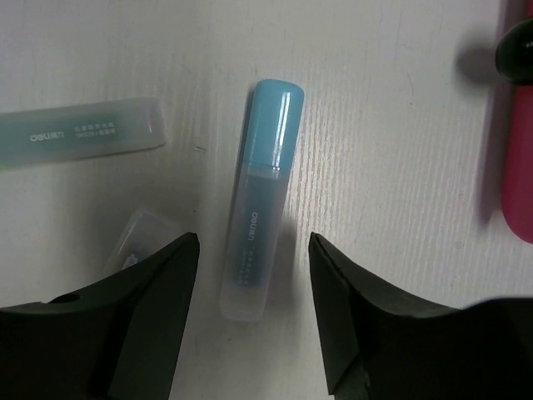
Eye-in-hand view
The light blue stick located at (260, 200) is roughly 0.023 metres across.
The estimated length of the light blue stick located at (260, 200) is 0.119 metres.
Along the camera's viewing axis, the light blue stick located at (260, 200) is 0.154 metres out.
